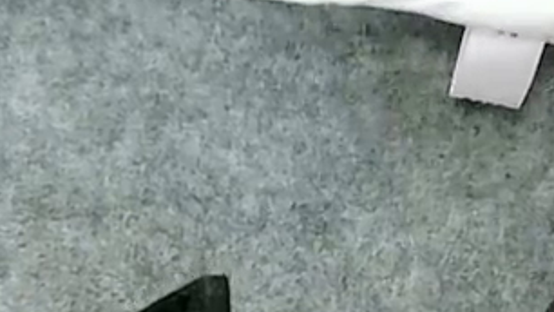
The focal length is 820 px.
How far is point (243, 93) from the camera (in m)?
0.17
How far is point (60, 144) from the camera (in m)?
0.17
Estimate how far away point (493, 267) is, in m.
0.18
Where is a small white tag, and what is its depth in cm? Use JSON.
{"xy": [495, 68], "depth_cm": 15.4}
